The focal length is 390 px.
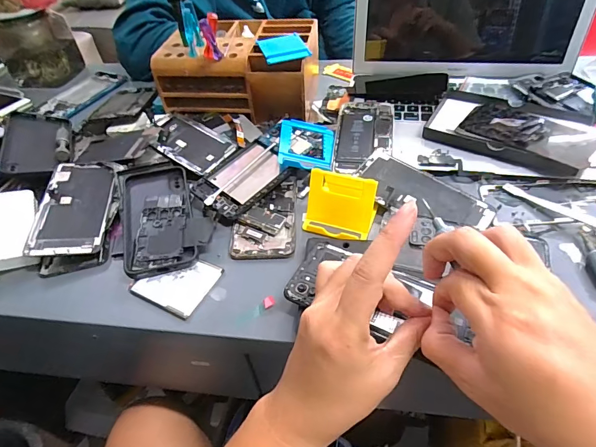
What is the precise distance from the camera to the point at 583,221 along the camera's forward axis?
1.276ft

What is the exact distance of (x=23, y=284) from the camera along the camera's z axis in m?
0.40

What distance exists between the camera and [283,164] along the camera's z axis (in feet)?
1.53

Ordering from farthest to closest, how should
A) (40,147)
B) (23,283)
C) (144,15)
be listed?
(144,15), (40,147), (23,283)

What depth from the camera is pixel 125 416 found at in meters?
0.51

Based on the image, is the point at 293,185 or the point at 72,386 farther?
the point at 72,386

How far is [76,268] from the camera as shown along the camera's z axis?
407mm

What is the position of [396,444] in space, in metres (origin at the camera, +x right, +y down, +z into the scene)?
(0.183, 0.409, 0.713)

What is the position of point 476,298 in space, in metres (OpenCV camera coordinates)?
(0.108, 0.045, 0.233)

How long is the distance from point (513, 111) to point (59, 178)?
1.890ft

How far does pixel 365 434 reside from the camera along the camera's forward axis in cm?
72.4

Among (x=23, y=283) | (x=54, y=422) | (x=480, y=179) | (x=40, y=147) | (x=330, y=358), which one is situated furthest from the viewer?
(x=54, y=422)

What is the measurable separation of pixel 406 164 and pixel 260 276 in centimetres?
22.3

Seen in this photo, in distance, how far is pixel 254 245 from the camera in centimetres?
41.3

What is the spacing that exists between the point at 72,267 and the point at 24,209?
9.4 cm

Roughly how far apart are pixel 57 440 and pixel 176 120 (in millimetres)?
876

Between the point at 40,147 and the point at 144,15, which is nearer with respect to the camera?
the point at 40,147

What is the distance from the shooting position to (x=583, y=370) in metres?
0.19

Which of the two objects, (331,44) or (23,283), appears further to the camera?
(331,44)

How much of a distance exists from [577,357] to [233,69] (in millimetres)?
468

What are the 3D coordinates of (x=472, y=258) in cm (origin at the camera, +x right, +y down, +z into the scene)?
(10.9, 2.2, 24.0)

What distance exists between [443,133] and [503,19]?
1.91 metres

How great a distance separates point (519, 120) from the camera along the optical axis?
474 mm
